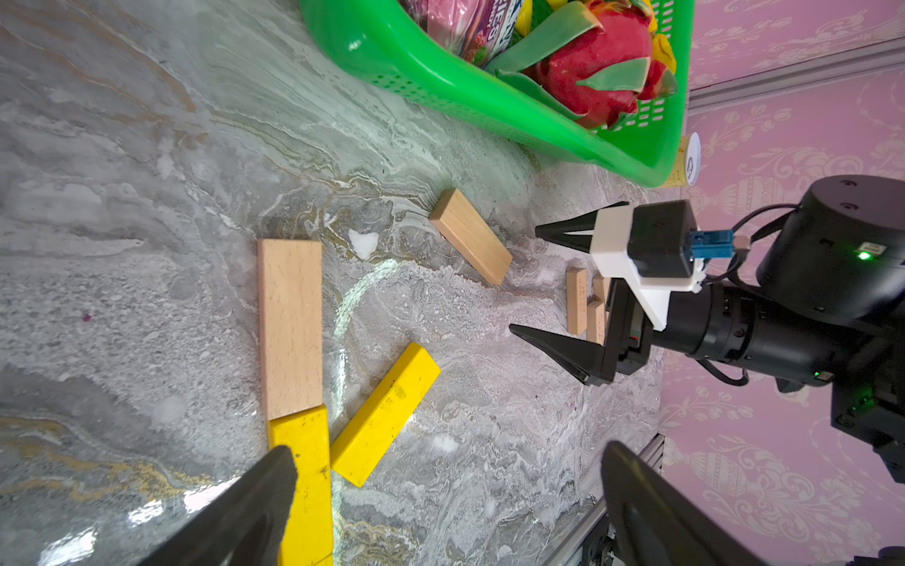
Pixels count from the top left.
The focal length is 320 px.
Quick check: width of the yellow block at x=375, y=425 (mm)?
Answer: 32 millimetres
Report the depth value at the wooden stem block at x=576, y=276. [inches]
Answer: 14.9 inches
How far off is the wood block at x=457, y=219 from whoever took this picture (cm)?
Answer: 24.3 centimetres
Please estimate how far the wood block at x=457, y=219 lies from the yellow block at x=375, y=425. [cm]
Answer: 14.9 centimetres
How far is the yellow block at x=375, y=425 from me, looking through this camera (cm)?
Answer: 21.2 centimetres
